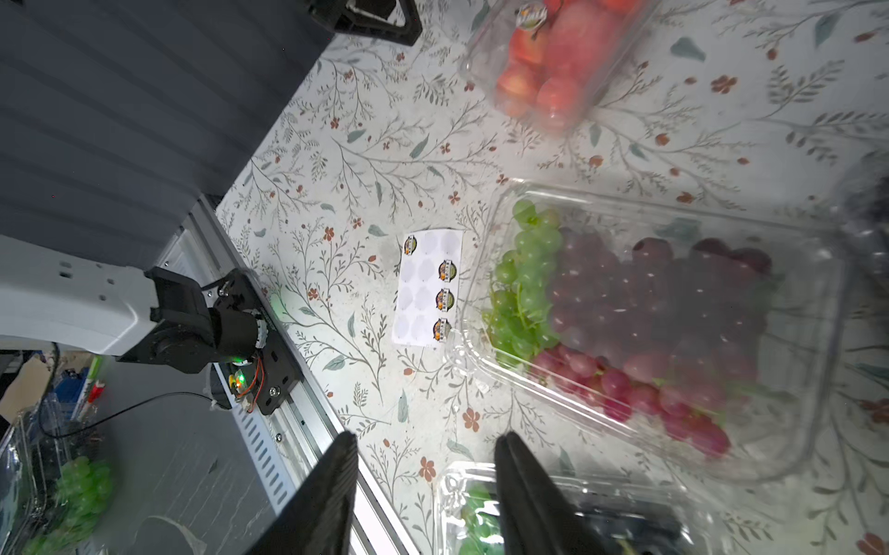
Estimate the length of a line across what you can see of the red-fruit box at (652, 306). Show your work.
Real size ≈ 18.1 cm
Endpoints: (618, 437), (678, 208)
Size in pixels = sqrt((678 - 618)^2 + (437 - 208)^2) = 237 px
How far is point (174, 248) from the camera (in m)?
0.569
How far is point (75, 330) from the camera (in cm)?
26.3
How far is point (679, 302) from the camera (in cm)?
19.9
